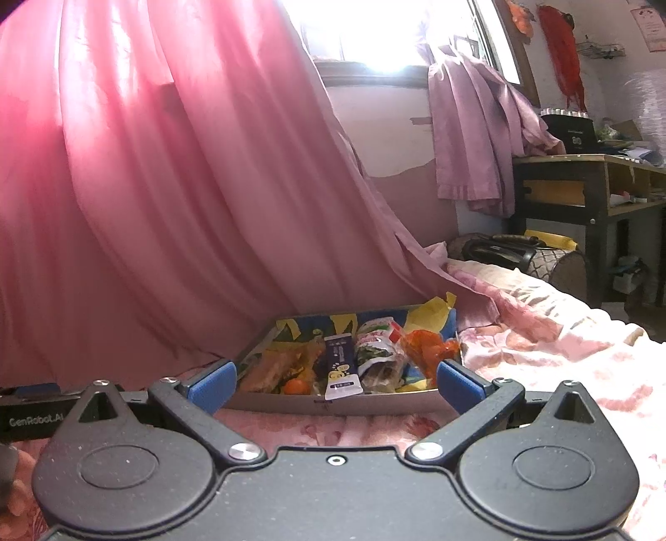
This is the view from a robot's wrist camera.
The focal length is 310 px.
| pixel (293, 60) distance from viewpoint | 0.47 meters |
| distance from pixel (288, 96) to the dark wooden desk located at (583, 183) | 0.72 meters |
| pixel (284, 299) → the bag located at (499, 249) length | 0.48 meters |
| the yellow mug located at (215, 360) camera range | not in frame |
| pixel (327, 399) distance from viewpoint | 0.35 meters |
